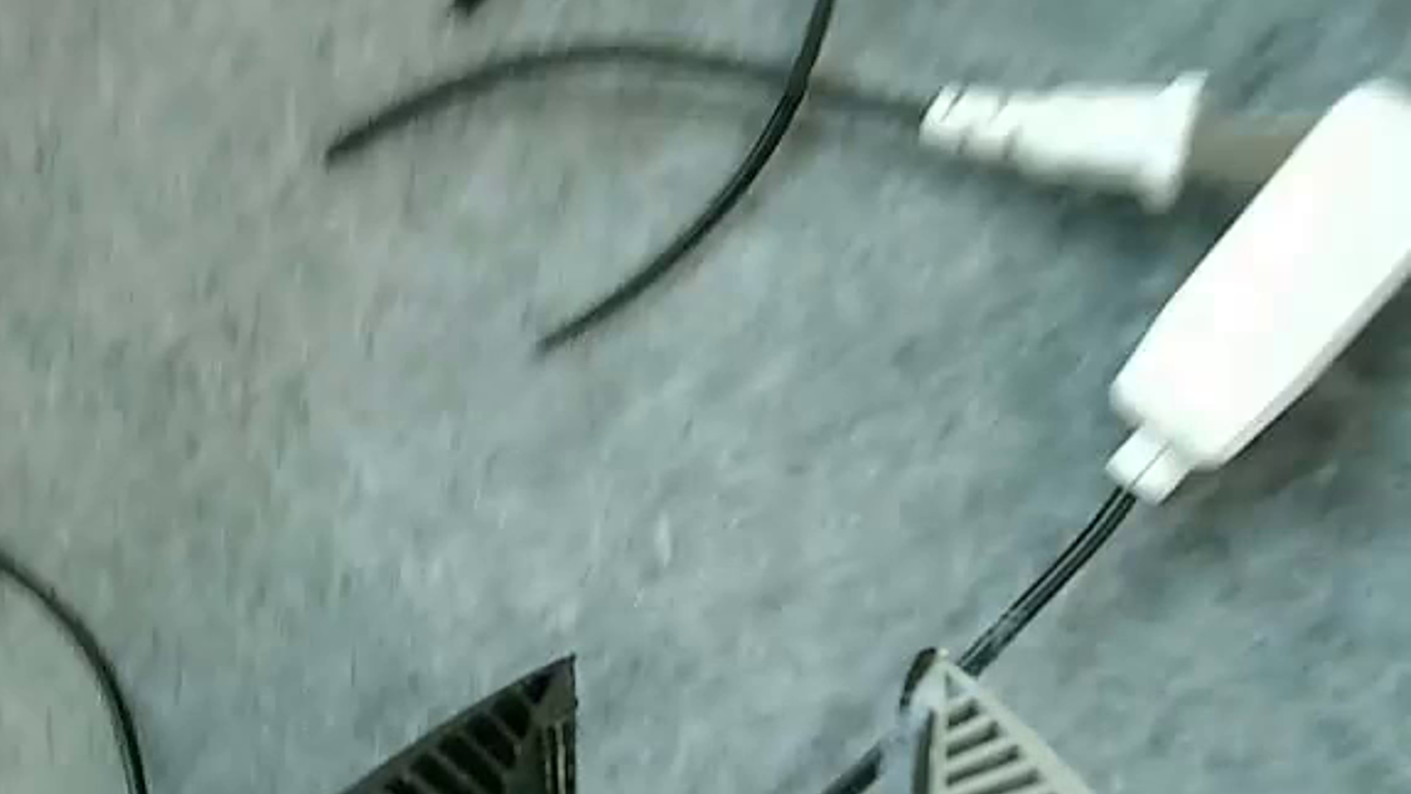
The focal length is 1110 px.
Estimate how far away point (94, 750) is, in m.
0.25
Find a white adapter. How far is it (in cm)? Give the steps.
Location: (1316, 256)
Opposite edges: (1215, 249), (1338, 350)
Apparent size = √((1338 − 1215)² + (350 − 249)²) = 159 px
Real size ≈ 2.1 cm
Distance from the camera = focal length × real size ÷ apparent size = 1110 × 2.1 ÷ 159 = 14.7 cm
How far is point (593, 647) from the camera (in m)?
0.21
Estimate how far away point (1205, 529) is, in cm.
17.0
